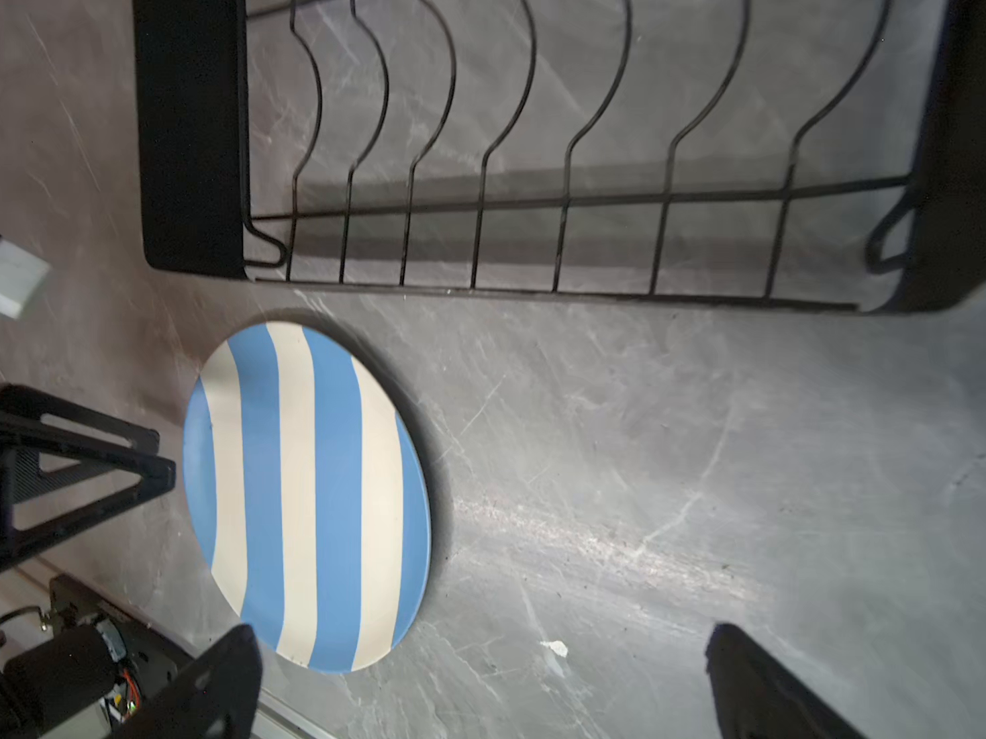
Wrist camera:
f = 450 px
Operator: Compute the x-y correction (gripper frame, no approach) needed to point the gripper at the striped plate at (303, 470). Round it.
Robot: Left 5 in, down 3 in.
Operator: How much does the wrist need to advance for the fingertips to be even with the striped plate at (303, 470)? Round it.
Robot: Approximately 7 in.
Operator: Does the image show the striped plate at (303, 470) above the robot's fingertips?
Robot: Yes.
